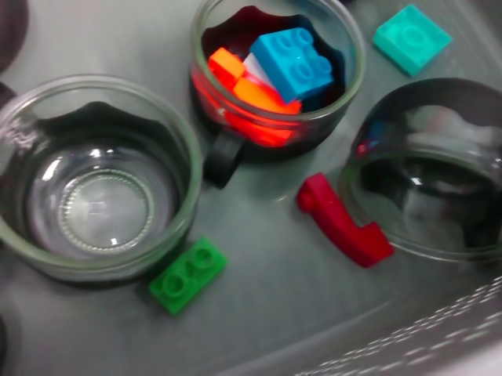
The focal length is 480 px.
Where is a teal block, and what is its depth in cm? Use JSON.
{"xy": [412, 37], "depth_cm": 27.2}
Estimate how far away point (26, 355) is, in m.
0.19
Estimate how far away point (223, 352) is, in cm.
20.0
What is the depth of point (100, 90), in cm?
18.5
